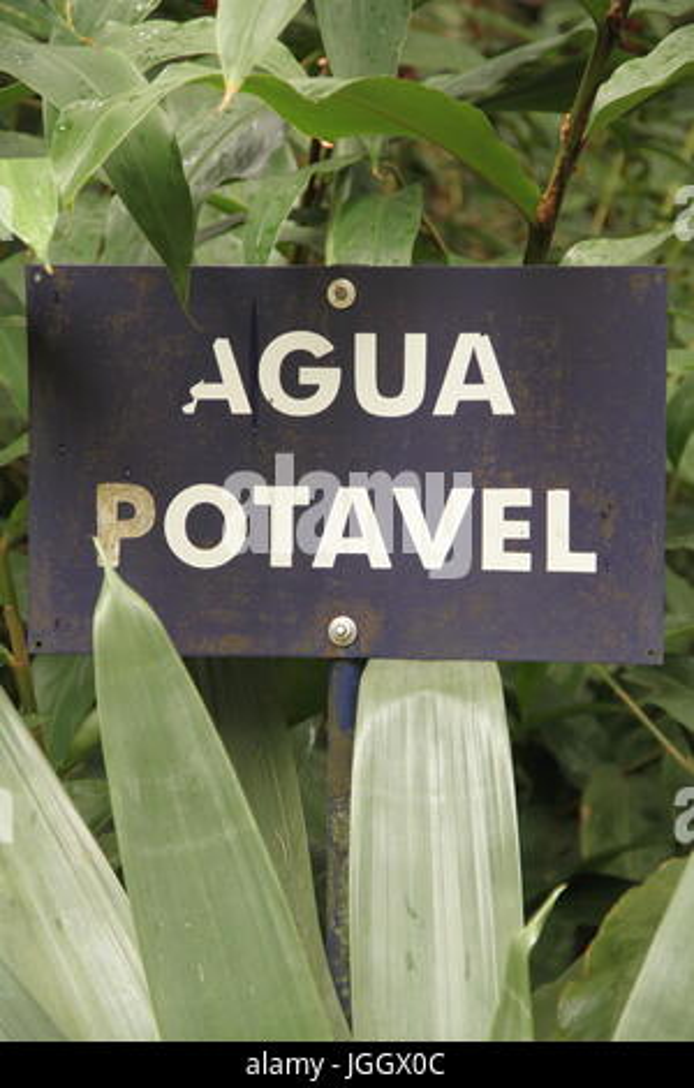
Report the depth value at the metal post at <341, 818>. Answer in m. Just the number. 1.58
